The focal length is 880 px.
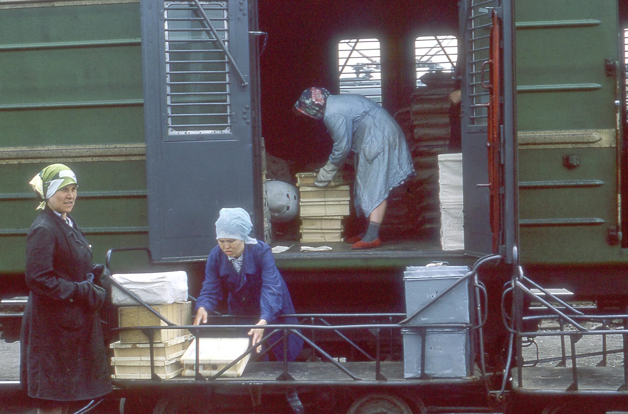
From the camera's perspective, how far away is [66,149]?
556 cm

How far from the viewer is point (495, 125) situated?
15.8 ft

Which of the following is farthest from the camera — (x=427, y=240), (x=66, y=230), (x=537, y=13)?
(x=427, y=240)

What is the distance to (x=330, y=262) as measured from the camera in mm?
5471

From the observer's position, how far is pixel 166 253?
17.4 feet

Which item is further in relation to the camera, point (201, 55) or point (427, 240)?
point (427, 240)

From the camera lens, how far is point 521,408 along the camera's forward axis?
4861 millimetres

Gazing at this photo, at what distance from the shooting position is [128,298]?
4.80 metres

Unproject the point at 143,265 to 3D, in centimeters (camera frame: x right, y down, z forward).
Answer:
(-106, 36, 547)

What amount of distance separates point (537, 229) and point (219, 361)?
2059 mm

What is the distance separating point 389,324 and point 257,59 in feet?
6.54

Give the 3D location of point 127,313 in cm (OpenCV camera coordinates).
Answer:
(-102, 58, 481)

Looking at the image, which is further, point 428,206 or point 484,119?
point 428,206

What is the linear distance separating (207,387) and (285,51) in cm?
468

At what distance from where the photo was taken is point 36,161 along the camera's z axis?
5.58 metres

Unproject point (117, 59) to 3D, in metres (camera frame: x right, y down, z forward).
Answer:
(-1.23, -0.93, 5.50)

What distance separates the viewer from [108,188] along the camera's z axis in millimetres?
5523

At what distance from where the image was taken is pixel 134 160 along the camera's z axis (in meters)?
5.50

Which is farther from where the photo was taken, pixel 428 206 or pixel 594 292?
pixel 428 206

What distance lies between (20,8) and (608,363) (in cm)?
503

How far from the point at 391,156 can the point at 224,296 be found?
1.81 meters

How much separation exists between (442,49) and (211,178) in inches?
153

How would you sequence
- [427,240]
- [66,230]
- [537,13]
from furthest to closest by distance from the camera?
[427,240] > [537,13] > [66,230]
